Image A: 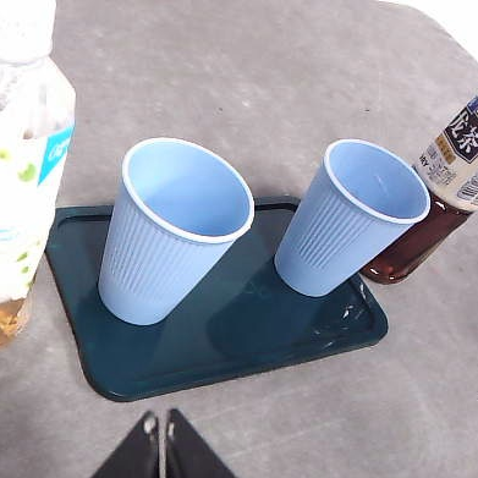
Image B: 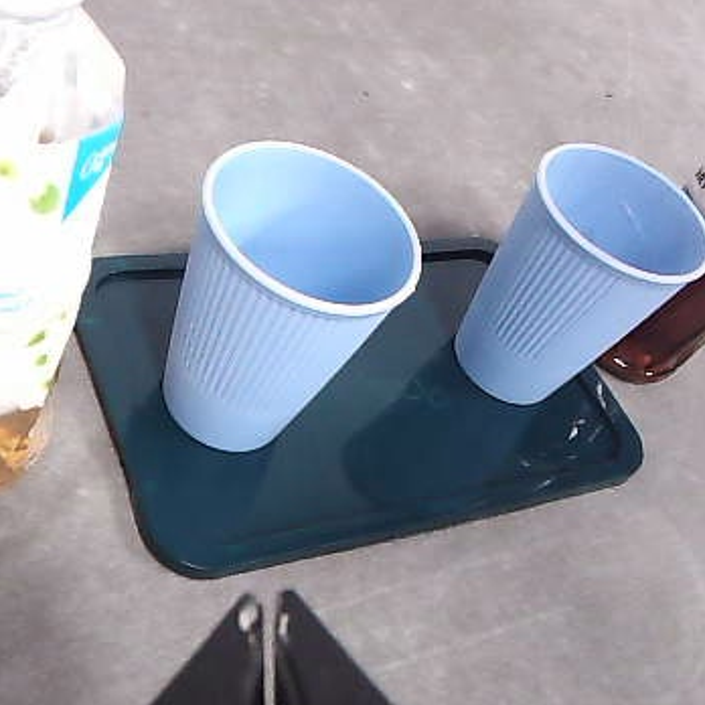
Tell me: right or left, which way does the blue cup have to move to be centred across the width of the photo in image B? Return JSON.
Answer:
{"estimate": "left"}
